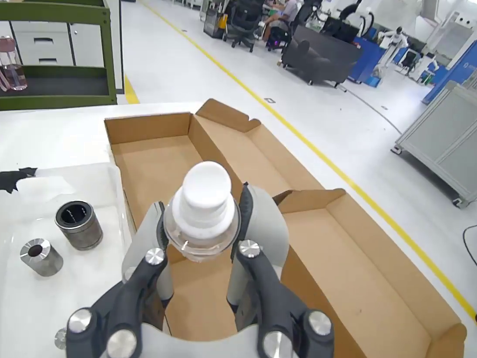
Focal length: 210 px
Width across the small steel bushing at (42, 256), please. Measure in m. 0.038
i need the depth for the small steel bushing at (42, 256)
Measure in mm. 271
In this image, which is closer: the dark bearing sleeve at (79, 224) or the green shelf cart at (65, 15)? dark bearing sleeve
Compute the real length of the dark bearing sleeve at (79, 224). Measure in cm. 8.1
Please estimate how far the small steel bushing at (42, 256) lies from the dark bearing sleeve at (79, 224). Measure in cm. 6.2
